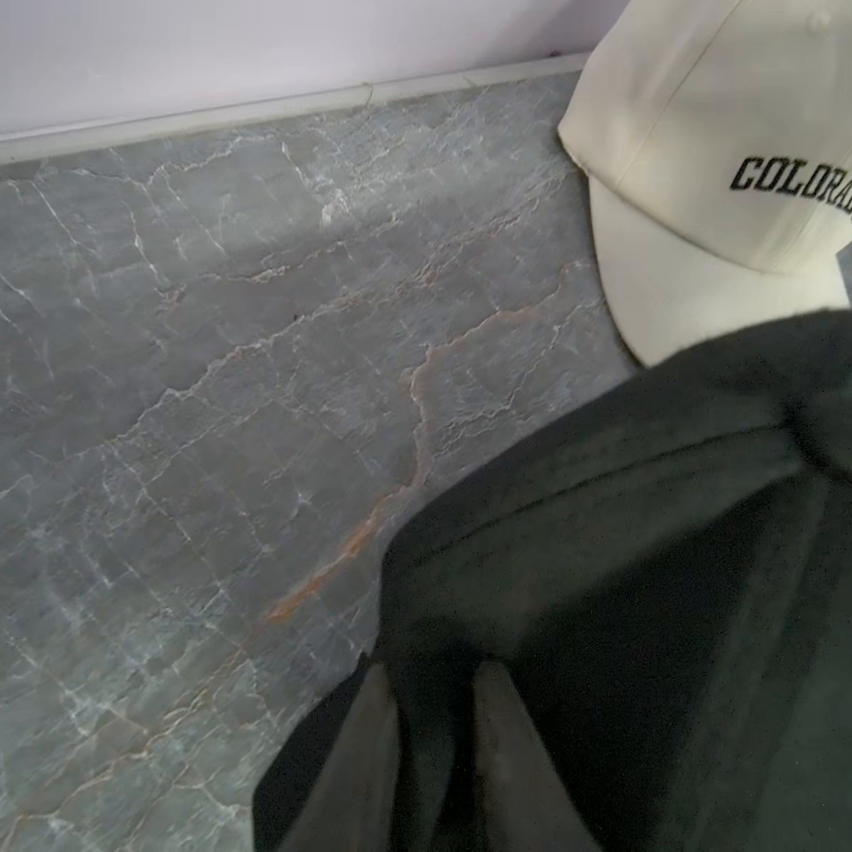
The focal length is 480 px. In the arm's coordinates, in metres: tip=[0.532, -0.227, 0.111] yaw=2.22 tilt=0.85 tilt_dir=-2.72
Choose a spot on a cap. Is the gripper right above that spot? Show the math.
Cap: pixel (753, 122)
Going straight down, the gripper lands at: (425, 690)
Offset right in the image ~ 0.162 m
Offset up in the image ~ 0.212 m
Image right, in the arm's axes = (cos(yaw), sin(yaw)) = (cos(2.22), sin(2.22)) = (-0.605, 0.797)
Image up, in the arm's axes = (-sin(yaw), cos(yaw)) = (-0.797, -0.605)
Move = offset right * image right + offset up * image up = 0.162 * (-0.605, 0.797) + 0.212 * (-0.797, -0.605) = (-0.267, 0.001) m
Target = tip + move = (0.532, -0.227) + (-0.267, 0.001) = (0.265, -0.226) m
Distance to move = sqrt((-0.267)**2 + 0.001**2) = 0.267 m
Lined up (within 0.02 m)? 0.267 >= 0.02, so no
